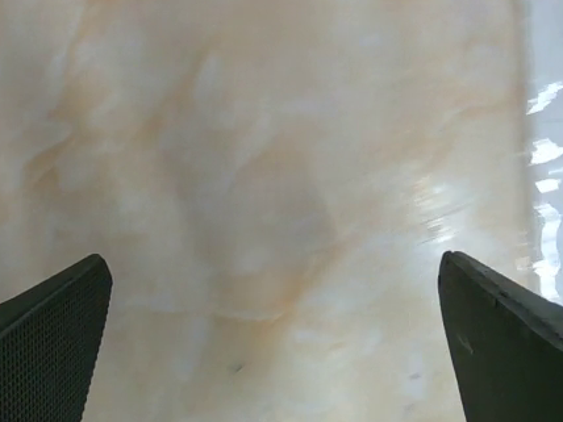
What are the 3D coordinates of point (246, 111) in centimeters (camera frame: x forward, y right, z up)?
(20.0, -1.2, 3.5)

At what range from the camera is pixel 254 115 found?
20.0cm

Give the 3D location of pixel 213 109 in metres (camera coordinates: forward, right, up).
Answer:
(0.199, -0.024, 0.036)

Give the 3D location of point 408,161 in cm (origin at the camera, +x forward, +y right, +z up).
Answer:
(20.6, 4.6, 1.8)

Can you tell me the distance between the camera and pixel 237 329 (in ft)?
0.674

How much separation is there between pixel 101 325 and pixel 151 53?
0.099 meters

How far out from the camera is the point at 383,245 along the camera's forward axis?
20.8cm

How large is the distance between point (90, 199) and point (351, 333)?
0.105 metres

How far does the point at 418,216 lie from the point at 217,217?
0.239 ft

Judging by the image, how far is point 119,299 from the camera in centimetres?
20.1

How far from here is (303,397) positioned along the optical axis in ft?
0.687

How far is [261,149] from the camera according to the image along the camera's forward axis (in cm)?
20.1

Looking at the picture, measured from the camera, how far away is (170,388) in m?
0.205

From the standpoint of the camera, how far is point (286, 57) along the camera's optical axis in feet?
0.654

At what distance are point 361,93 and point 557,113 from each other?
7.4 cm

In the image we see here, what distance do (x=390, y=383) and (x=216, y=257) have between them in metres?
0.079

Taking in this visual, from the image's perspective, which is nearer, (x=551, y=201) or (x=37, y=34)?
(x=37, y=34)

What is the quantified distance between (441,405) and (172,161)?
134mm

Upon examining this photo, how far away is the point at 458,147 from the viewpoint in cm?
20.7
